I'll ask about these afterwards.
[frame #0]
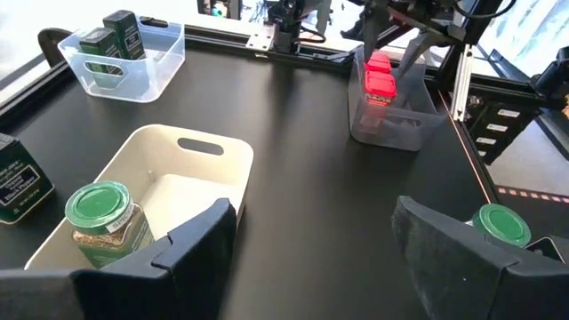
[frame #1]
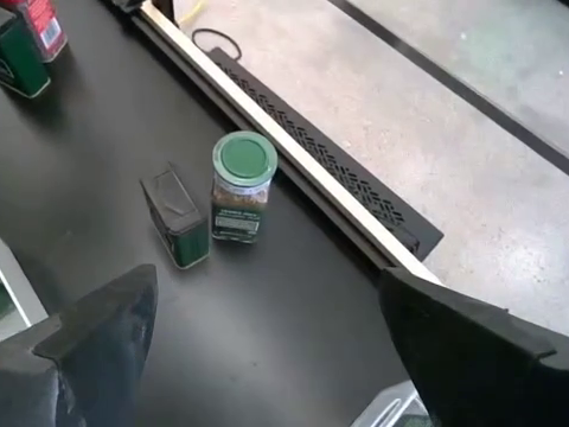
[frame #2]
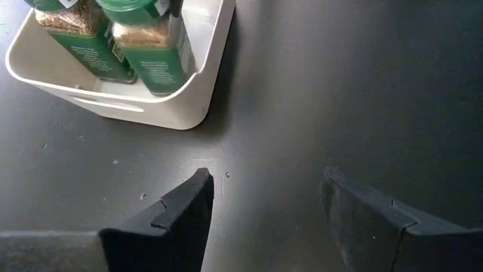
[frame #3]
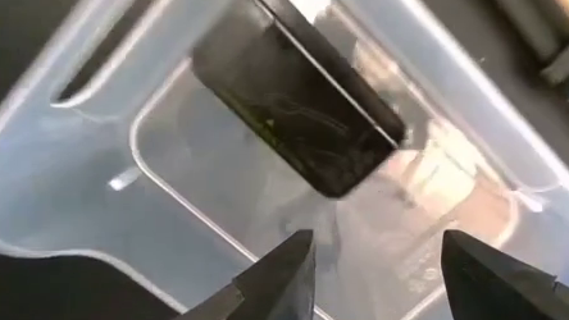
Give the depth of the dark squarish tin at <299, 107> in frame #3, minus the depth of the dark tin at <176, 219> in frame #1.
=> -3.1 inches.
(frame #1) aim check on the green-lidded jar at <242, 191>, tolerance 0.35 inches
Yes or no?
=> No.
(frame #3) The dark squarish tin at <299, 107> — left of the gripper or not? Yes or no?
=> Yes.
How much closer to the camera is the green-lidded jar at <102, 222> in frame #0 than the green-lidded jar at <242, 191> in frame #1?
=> 1.9 inches.
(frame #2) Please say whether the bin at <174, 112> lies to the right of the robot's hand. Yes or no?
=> No.
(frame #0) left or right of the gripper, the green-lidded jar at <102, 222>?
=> Left.
